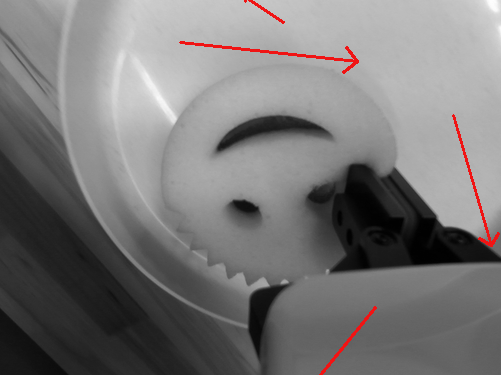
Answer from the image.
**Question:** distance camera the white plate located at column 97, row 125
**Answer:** 181 millimeters

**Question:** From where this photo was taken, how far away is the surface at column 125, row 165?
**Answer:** 195 millimeters

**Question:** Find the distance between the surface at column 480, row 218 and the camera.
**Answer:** 209 millimeters

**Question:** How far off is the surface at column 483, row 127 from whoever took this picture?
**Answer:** 193 millimeters

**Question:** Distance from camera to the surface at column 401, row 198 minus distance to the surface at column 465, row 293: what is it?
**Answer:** 55 millimeters

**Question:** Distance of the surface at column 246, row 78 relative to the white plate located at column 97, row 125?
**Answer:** 86 millimeters

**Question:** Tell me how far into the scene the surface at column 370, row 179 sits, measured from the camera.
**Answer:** 139 millimeters

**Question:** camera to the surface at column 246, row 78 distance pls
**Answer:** 141 millimeters

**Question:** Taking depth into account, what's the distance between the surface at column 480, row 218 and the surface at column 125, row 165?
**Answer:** 192 millimeters

